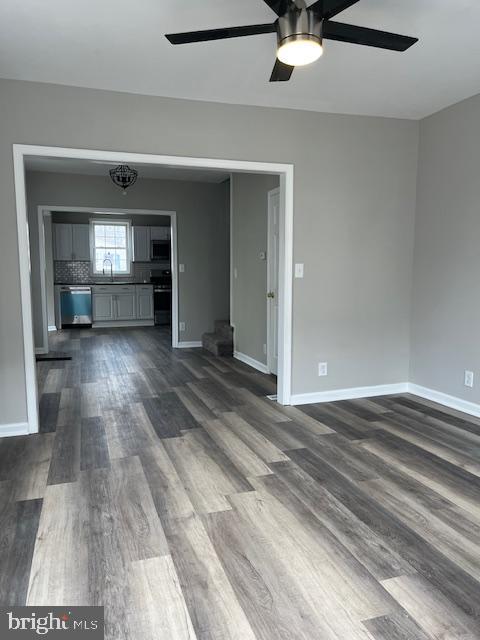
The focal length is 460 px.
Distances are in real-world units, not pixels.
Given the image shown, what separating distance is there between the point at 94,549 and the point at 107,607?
0.38 meters

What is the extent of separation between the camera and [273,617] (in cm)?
161

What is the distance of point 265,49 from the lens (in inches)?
108

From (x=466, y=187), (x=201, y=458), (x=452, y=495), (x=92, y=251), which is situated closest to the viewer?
(x=452, y=495)

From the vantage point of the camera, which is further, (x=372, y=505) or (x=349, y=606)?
(x=372, y=505)

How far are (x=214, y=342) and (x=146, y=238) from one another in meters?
4.26

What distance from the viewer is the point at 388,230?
13.9ft

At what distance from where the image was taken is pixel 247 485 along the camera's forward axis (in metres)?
2.59

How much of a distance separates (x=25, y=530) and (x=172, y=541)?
2.33ft

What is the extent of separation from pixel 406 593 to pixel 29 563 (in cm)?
151

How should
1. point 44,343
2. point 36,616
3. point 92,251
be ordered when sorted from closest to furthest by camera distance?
point 36,616 → point 44,343 → point 92,251

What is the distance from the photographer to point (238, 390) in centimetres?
461

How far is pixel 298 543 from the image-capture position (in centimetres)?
204

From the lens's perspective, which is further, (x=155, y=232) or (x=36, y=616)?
(x=155, y=232)

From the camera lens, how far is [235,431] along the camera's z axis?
3457 mm

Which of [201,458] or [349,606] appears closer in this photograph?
[349,606]

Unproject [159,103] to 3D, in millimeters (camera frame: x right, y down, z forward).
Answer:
(-617, -1659, 3496)

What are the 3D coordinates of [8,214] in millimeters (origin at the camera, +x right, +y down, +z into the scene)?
(-1642, -748, 3236)

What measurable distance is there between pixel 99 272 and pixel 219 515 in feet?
27.0

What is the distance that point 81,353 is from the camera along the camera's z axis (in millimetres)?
6574

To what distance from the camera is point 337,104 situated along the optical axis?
375 cm

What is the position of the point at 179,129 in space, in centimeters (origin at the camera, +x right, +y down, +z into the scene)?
(-47, -149, 356)

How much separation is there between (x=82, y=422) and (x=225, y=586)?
88.7 inches
